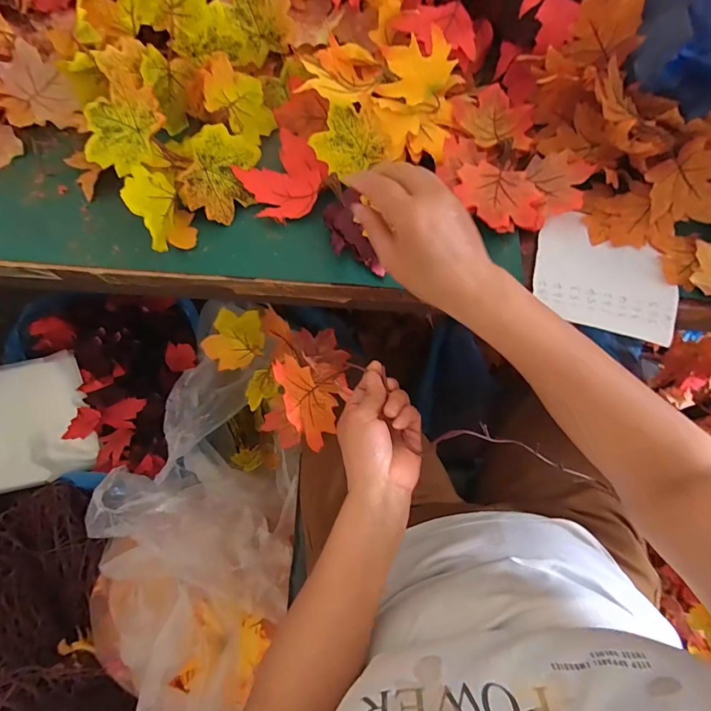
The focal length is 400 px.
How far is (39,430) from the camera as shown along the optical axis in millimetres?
816

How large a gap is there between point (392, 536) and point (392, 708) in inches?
4.34

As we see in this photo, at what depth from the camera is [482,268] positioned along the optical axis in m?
0.31

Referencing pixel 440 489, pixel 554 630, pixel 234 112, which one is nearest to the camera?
pixel 554 630

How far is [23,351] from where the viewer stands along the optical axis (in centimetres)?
85.5

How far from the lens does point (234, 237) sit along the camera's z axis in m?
0.43

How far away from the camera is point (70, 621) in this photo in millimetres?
768

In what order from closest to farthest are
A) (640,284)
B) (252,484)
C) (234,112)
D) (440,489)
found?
1. (640,284)
2. (234,112)
3. (440,489)
4. (252,484)

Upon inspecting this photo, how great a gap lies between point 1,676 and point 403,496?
808mm

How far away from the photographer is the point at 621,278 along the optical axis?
408 millimetres

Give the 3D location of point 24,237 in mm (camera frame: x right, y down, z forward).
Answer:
(-359, -128, 435)

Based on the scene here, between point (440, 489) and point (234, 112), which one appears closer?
point (234, 112)

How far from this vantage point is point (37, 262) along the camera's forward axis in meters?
0.42

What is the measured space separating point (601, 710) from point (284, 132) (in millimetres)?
562

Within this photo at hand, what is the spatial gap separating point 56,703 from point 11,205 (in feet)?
2.85

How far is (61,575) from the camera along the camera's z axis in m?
0.77

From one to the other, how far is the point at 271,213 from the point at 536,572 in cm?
43.3

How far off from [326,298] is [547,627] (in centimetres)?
34.1

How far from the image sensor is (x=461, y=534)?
1.379 ft

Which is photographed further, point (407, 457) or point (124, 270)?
point (124, 270)

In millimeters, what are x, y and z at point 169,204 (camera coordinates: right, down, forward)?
(-192, -156, 415)

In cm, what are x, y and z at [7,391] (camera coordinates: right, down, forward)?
(-68.4, 7.2, 79.0)

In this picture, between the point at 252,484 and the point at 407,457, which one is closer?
the point at 407,457
